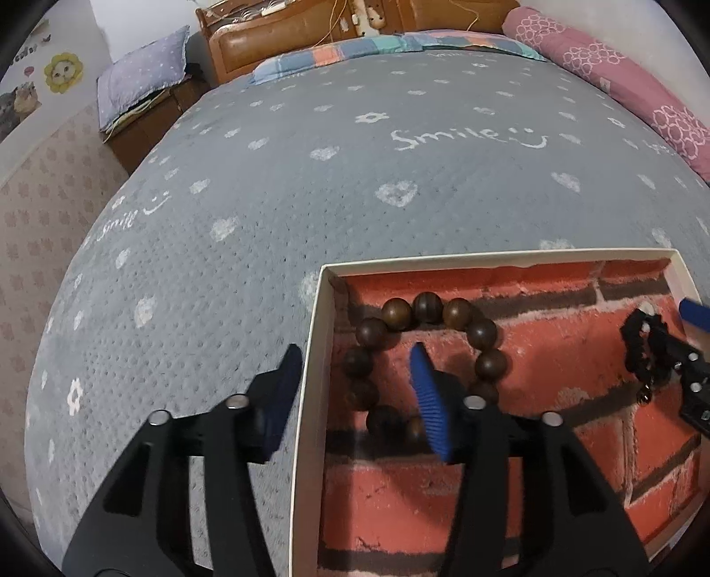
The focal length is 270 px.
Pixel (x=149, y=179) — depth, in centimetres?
45.6cm
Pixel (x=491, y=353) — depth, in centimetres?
13.9cm
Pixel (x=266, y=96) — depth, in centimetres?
63.6cm
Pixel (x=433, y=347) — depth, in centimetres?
16.1cm
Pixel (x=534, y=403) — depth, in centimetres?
12.6cm
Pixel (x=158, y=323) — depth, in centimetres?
21.5cm
